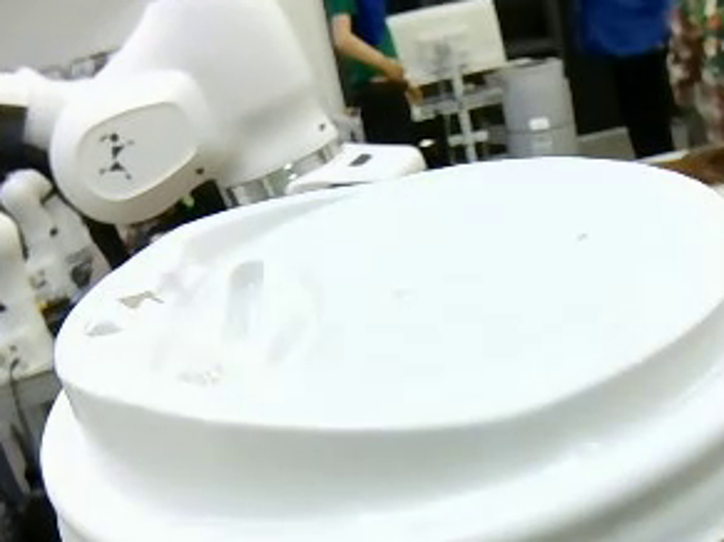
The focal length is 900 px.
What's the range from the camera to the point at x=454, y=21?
492.4 cm.
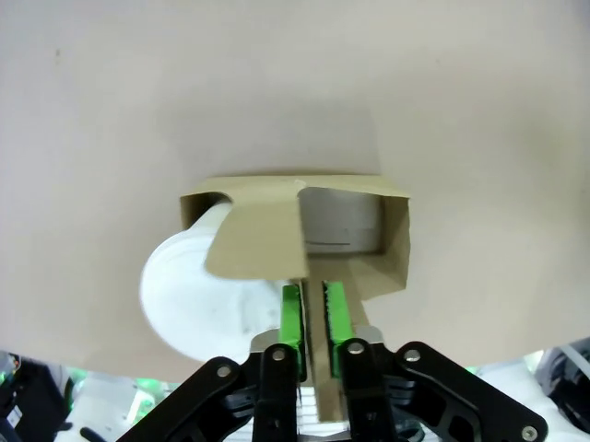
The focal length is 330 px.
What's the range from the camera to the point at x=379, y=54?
29.0 cm.
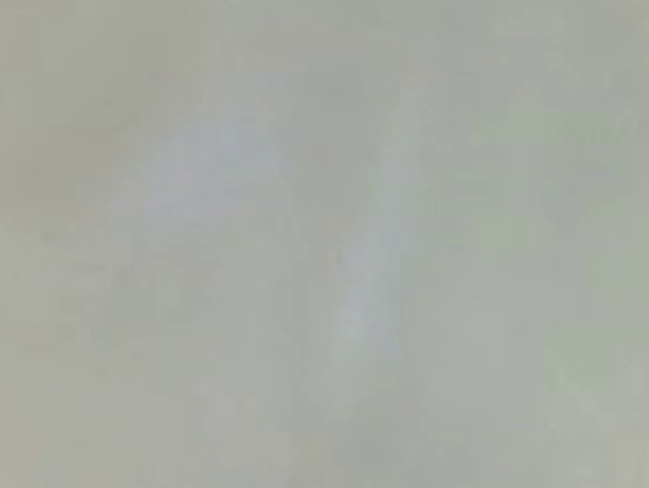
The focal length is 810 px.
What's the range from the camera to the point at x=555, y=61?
36.3 cm.
